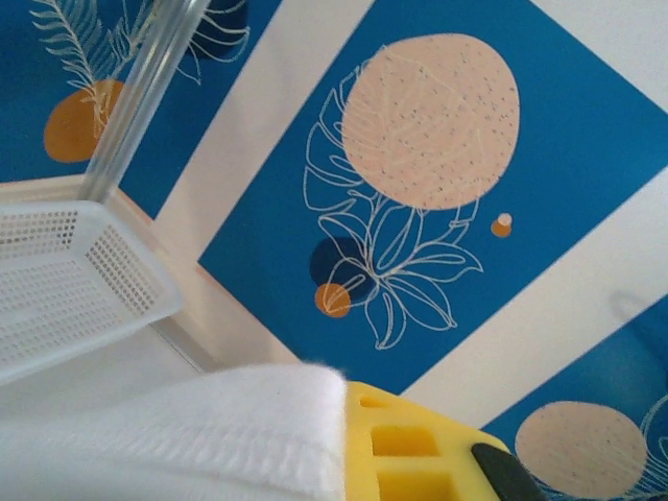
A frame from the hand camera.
The basket at (63,282) lies at roughly 68 cm from the camera.
Between pixel (353,450) and pixel (389,29), the lens is nearest to pixel (353,450).
In this image, the depth of pixel (567,39) is roughly 48 cm.
The estimated depth of pixel (272,248) from the camera is 68 cm.
Pixel (589,261) has a depth from the camera of 54 cm.
